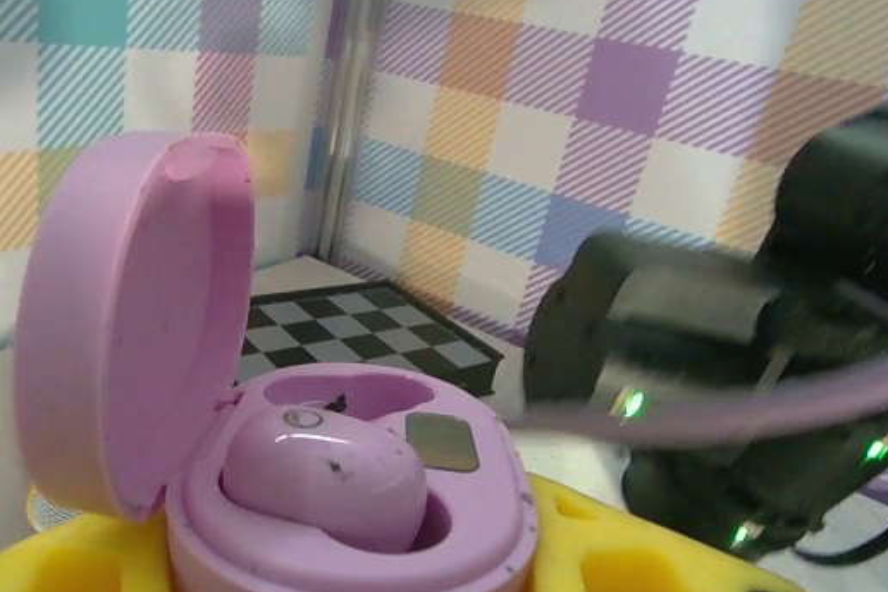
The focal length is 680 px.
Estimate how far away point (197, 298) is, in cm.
9.3
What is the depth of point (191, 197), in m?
0.09
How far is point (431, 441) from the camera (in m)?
0.08
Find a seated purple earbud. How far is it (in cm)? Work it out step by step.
Pixel: (324, 481)
Endpoints: (234, 439), (425, 507)
Size in pixels = sqrt((425 - 234)^2 + (507 - 439)^2) = 203 px
Actual size: about 2.0 cm
Depth = focal length * actual size / size in pixels = 680 * 2.0 / 203 = 6.7 cm
